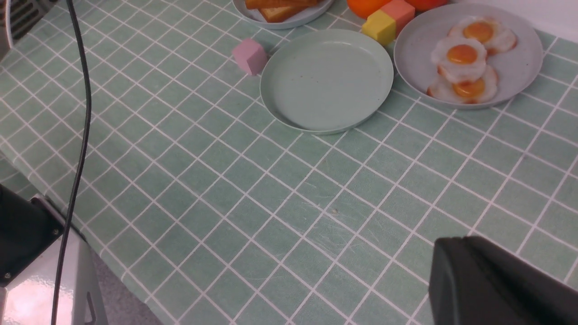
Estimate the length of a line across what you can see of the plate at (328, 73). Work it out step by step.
Real size ≈ 18.5 cm
Edges: (261, 93), (393, 71)
Size in the image = √((393 − 261)² + (93 − 71)²) = 134 px
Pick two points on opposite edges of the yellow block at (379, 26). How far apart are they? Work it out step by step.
Real size ≈ 4.7 cm
Edges: (367, 18), (394, 36)
Size in the image = √((394 − 367)² + (36 − 18)²) = 32 px
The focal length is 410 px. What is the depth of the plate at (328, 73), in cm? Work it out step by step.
Distance from the camera = focal length × real size / size in the image = 410 × 18.5 / 134 = 56.6 cm
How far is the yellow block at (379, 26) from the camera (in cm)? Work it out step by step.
Distance from the camera = focal length × real size / size in the image = 410 × 4.7 / 32 = 60.2 cm
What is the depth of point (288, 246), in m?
0.474
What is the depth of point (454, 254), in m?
0.098
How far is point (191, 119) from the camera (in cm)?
60.5
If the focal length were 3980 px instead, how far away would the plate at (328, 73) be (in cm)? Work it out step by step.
Distance from the camera = focal length × real size / size in the image = 3980 × 18.5 / 134 = 549.5 cm
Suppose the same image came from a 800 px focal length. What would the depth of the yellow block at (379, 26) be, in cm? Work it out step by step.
Distance from the camera = focal length × real size / size in the image = 800 × 4.7 / 32 = 117.5 cm
